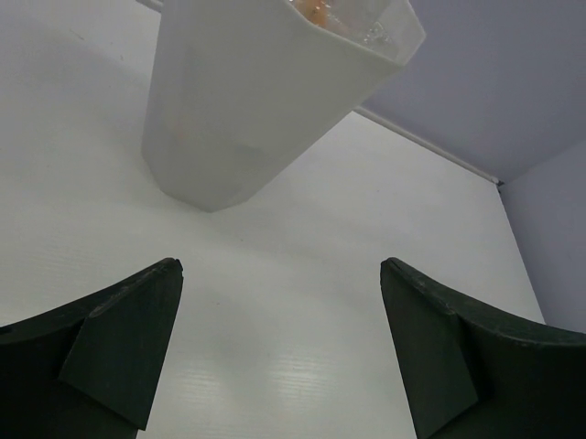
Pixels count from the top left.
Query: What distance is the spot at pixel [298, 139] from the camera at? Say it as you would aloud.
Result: thirty-four centimetres
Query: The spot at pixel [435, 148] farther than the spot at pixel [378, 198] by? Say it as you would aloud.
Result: twenty-two centimetres
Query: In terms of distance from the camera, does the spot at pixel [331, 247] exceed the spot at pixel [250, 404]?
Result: yes
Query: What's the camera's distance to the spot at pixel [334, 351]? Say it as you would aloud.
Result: forty-six centimetres
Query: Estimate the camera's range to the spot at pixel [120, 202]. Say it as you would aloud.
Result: forty centimetres
